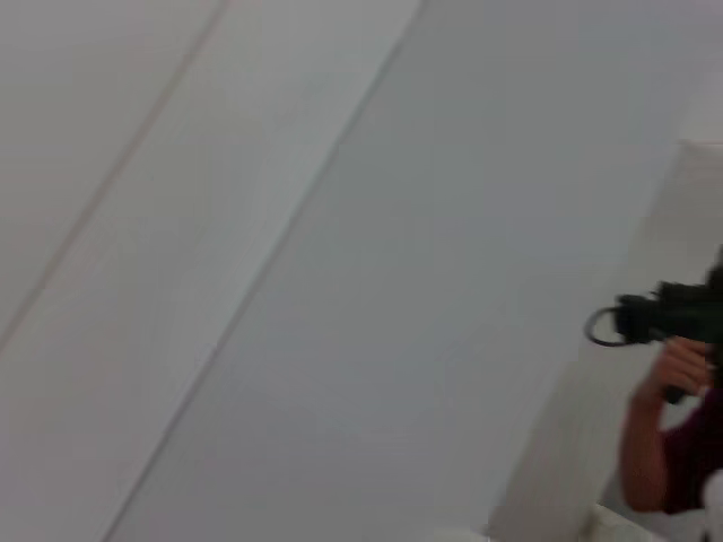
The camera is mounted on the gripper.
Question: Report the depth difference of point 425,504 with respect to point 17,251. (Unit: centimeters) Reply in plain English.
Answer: Behind point 17,251, at a greater camera distance, sits point 425,504, by 35.6 centimetres.

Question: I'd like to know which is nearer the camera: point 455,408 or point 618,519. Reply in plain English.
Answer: Of point 618,519 and point 455,408, the one nearer the lens is point 455,408.

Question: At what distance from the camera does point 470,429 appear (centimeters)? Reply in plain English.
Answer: The distance between the camera and point 470,429 comes out to 81.3 centimetres.

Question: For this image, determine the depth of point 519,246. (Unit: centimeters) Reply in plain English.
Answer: Relative to the camera, point 519,246 sits at a depth of 83.4 centimetres.

